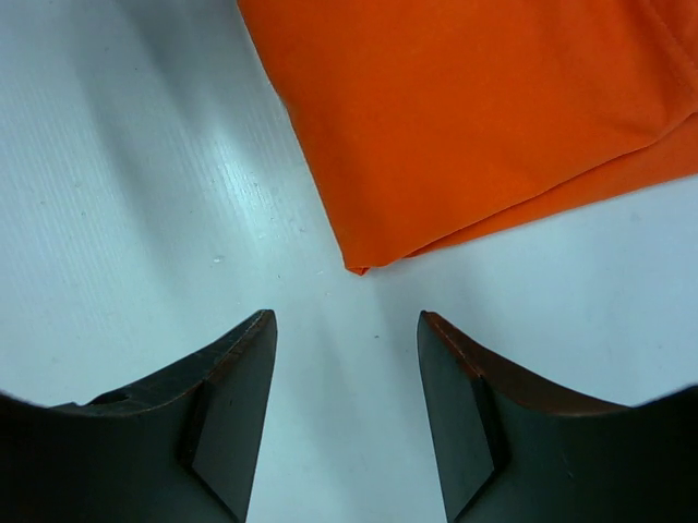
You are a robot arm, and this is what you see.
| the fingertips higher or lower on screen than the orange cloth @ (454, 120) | lower |
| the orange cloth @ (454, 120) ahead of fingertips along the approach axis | 10.2 centimetres |
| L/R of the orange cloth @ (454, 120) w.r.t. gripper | right |
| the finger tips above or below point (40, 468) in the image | above |
